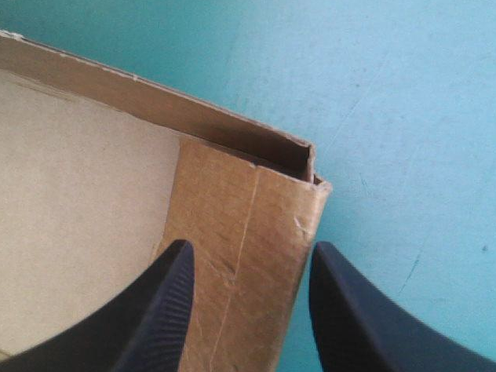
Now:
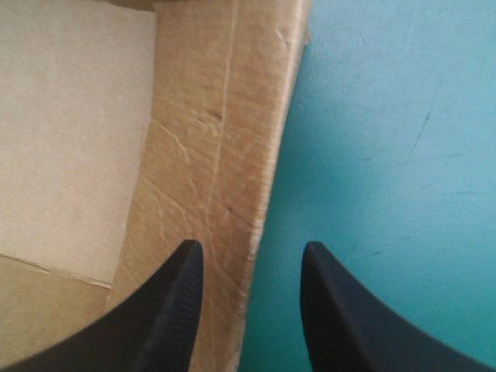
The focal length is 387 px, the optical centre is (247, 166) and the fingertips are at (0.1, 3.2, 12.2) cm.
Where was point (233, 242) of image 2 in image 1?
out of view
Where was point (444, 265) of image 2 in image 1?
out of view
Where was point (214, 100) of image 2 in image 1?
[229, 252]
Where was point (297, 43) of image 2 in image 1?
[312, 233]
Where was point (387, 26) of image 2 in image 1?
[384, 170]
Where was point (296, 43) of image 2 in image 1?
[311, 233]
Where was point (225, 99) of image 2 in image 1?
[240, 256]
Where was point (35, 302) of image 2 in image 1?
out of view
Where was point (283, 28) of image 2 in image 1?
[301, 218]
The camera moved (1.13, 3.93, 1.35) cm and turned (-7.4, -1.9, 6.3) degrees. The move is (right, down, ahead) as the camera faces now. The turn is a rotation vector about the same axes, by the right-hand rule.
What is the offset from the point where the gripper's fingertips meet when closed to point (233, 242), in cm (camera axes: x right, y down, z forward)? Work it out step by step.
Same point in image 1: out of view, so can't triangulate
Depth ≈ 13.4 cm
Right of the camera = (x - centre x) * depth / focal length = (233 - 247) * 13.4 / 387 = -0.5 cm
Down from the camera = (y - centre y) * depth / focal length = (242 - 166) * 13.4 / 387 = 2.6 cm
Offset = (right, down, depth) - fingertips = (-0.5, 2.6, 13.4) - (0.1, 3.2, 12.2) = (-0.6, -0.6, 1.2) cm
Would the fingertips close on that exact spot? maybe
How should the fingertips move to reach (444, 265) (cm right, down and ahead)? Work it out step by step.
Same point in image 1: out of view, so can't triangulate
Depth ≈ 22.0 cm
Right of the camera = (x - centre x) * depth / focal length = (444 - 247) * 22.0 / 387 = 11.2 cm
Down from the camera = (y - centre y) * depth / focal length = (265 - 166) * 22.0 / 387 = 5.6 cm
Offset = (right, down, depth) - fingertips = (11.2, 5.6, 22.0) - (0.1, 3.2, 12.2) = (11.1, 2.4, 9.8) cm
Would the fingertips close on that exact spot? no
